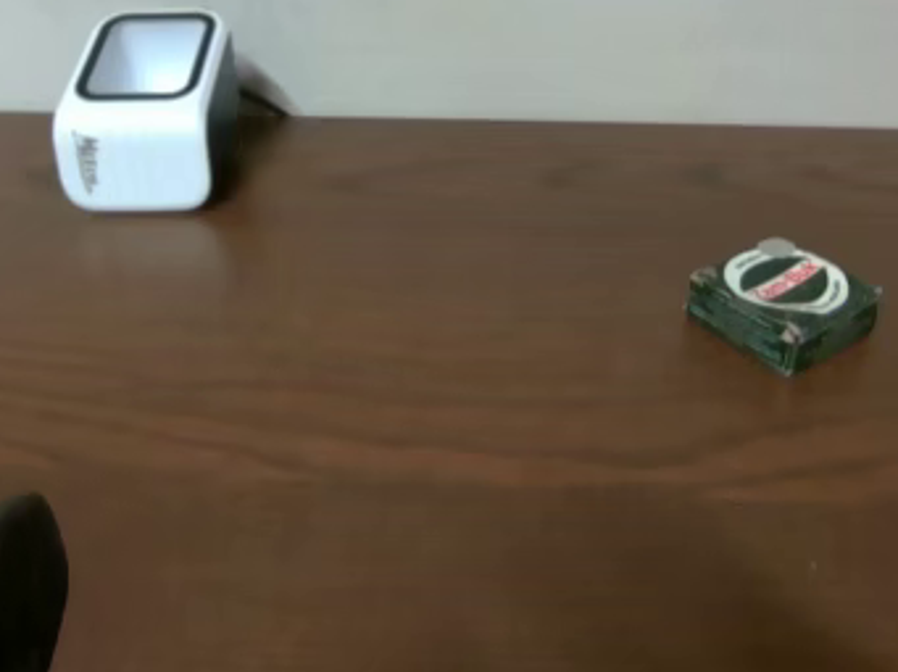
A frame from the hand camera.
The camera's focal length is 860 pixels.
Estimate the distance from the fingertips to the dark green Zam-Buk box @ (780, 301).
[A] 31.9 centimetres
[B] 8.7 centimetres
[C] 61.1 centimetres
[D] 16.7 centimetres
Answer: [A] 31.9 centimetres
